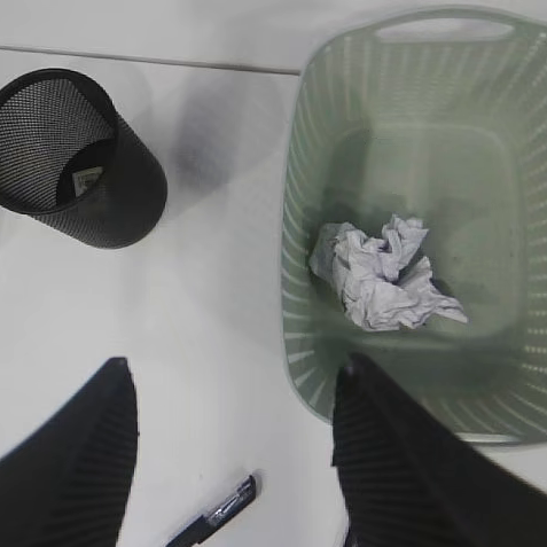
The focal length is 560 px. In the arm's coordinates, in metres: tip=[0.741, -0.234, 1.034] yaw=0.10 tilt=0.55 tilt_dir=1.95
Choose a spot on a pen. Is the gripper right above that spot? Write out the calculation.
Pen: pixel (206, 524)
Going straight down, the gripper lands at: (278, 336)
Gap right in the picture ~ -0.051 m
Gap up in the picture ~ -0.117 m
Picture right, in the arm's axes = (cos(yaw), sin(yaw)) = (cos(0.10), sin(0.10)) = (0.995, 0.100)
Picture up, in the arm's axes = (-sin(yaw), cos(yaw)) = (-0.100, 0.995)
Move = gap right * picture right + gap up * picture up = -0.051 * (0.995, 0.100) + (-0.117) * (-0.100, 0.995) = (-0.039, -0.122) m
New position = tip + move = (0.741, -0.234) + (-0.039, -0.122) = (0.702, -0.356) m
Distance to move = sqrt((-0.039)**2 + (-0.122)**2) = 0.128 m
Lined up (within 0.02 m)? 0.128 >= 0.02, so no
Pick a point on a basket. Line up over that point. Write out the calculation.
Basket: pixel (467, 132)
Going straight down, the gripper lands at: (278, 336)
Gap right in the picture ~ 0.117 m
Gap up in the picture ~ 0.126 m
Picture right, in the arm's axes = (cos(yaw), sin(yaw)) = (cos(0.10), sin(0.10)) = (0.995, 0.100)
Picture up, in the arm's axes = (-sin(yaw), cos(yaw)) = (-0.100, 0.995)
Move = gap right * picture right + gap up * picture up = 0.117 * (0.995, 0.100) + 0.126 * (-0.100, 0.995) = (0.104, 0.137) m
New position = tip + move = (0.741, -0.234) + (0.104, 0.137) = (0.845, -0.097) m
Distance to move = sqrt(0.104**2 + 0.137**2) = 0.172 m
Lined up before moving (within 0.02 m)? 0.172 >= 0.02, so no
